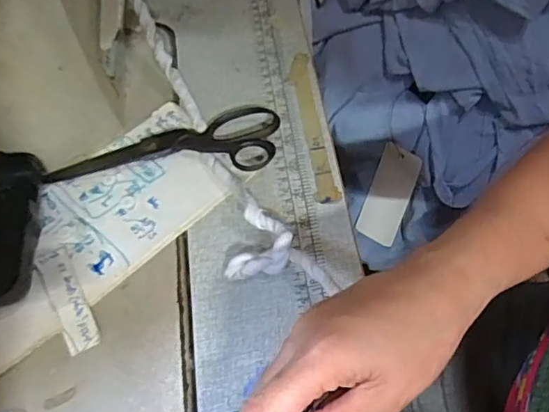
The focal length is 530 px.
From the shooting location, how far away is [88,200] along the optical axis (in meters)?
0.415

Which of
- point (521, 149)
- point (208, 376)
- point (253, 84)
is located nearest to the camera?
point (208, 376)

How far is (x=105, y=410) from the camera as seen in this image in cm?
32.7

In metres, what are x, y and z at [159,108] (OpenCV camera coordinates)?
(-0.085, -0.075, 0.453)

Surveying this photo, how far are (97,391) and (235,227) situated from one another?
130 millimetres

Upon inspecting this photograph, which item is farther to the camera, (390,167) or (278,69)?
(390,167)

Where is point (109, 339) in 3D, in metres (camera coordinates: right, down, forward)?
(-0.098, 0.083, 0.351)

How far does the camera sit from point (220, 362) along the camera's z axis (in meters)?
0.330

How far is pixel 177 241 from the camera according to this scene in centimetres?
38.6

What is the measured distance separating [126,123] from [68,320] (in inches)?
6.49

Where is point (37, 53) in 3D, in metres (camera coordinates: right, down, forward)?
(-0.139, -0.091, 0.371)

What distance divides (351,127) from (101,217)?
0.275m

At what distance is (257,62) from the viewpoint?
1.557 feet

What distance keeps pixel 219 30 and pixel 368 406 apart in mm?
380

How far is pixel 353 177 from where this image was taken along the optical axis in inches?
23.41

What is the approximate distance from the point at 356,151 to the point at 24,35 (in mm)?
322

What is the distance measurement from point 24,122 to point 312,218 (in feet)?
0.635

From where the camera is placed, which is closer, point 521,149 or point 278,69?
point 278,69

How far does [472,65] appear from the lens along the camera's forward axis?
506 mm

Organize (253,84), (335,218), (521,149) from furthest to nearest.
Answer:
(521,149) > (253,84) > (335,218)

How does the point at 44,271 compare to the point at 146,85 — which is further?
the point at 146,85

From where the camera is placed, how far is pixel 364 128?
563 mm

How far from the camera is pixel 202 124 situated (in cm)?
43.1
